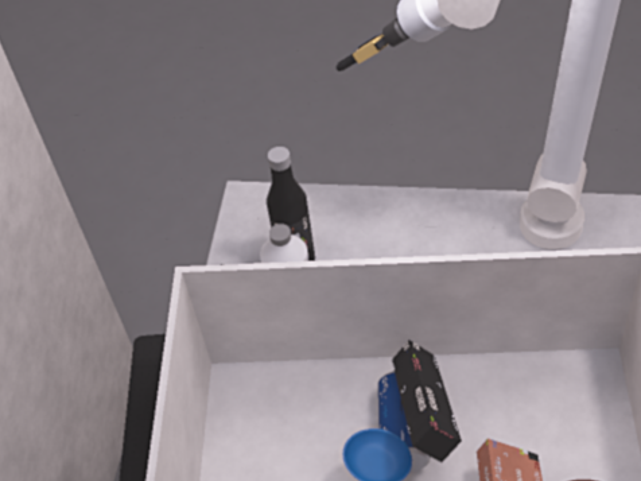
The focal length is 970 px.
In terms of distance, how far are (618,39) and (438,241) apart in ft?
5.064

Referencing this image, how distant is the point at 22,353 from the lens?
1.598 metres

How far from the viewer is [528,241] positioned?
1.509 meters

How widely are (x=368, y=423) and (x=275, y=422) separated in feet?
0.421

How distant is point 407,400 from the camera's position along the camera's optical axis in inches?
46.78

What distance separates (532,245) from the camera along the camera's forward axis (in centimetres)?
150.4

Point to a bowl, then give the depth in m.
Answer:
(377, 457), 1.219 m

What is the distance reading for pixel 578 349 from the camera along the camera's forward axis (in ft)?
4.495

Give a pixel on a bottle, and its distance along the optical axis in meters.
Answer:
(288, 200), 1.393 meters

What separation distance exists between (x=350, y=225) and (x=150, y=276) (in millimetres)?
948

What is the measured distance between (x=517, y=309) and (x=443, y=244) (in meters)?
0.251

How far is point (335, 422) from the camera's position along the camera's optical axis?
1.332 m

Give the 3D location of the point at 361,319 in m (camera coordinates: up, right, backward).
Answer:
(-0.108, 0.056, -1.321)

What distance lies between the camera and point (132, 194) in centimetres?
256.4

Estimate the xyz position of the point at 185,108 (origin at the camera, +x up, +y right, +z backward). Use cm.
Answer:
(37.0, -37.9, -275.9)

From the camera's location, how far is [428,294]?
1274 mm
